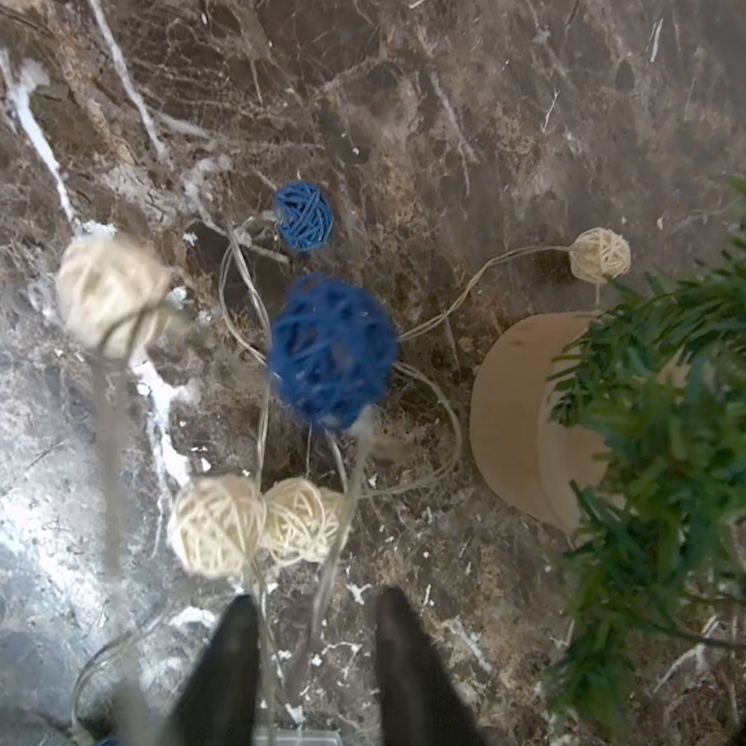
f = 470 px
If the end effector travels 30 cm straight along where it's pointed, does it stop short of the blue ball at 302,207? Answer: no
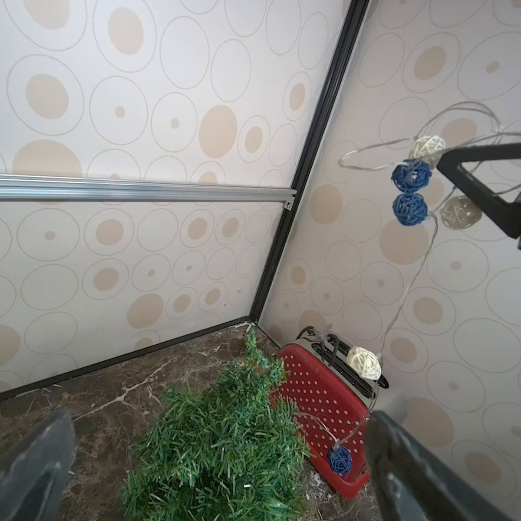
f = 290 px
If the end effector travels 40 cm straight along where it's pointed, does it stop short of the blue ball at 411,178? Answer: no
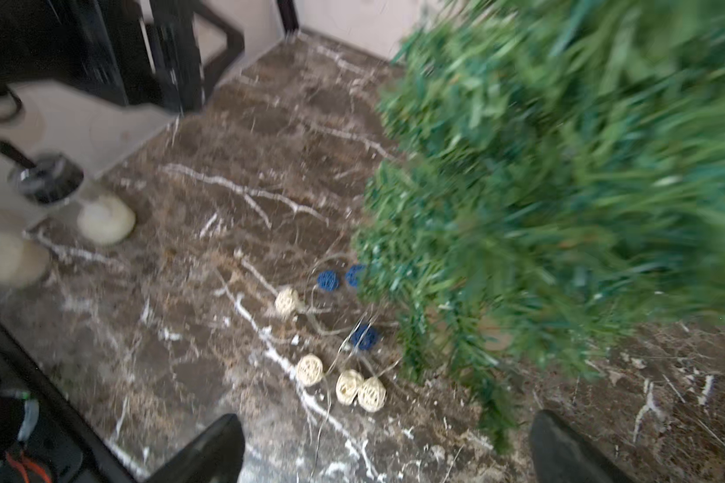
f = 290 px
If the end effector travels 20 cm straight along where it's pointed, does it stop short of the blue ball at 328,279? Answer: yes
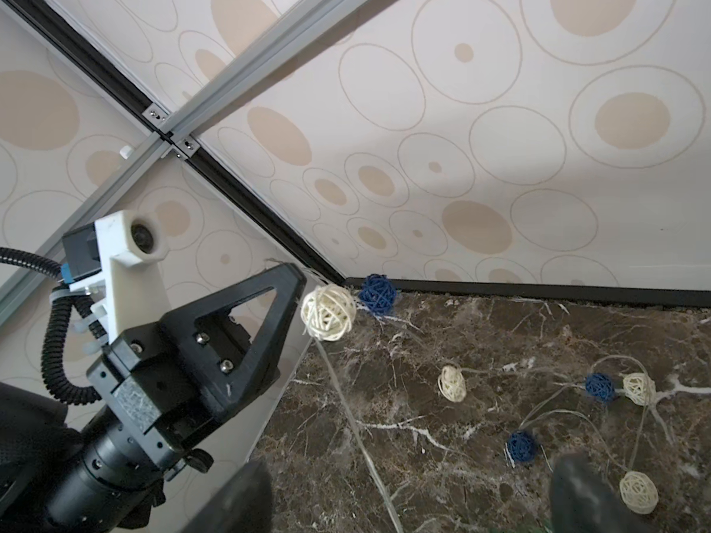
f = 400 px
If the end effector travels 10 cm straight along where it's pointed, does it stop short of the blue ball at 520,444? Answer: yes
